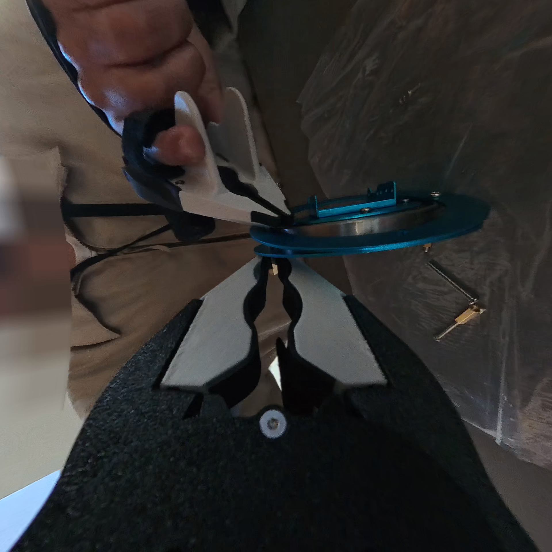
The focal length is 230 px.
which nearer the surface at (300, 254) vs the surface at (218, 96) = the surface at (300, 254)
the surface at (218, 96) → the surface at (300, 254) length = 124 mm
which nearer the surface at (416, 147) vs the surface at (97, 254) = the surface at (416, 147)
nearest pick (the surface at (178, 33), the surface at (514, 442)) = the surface at (178, 33)
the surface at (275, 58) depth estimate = 242 mm
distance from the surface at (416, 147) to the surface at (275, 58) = 195 mm
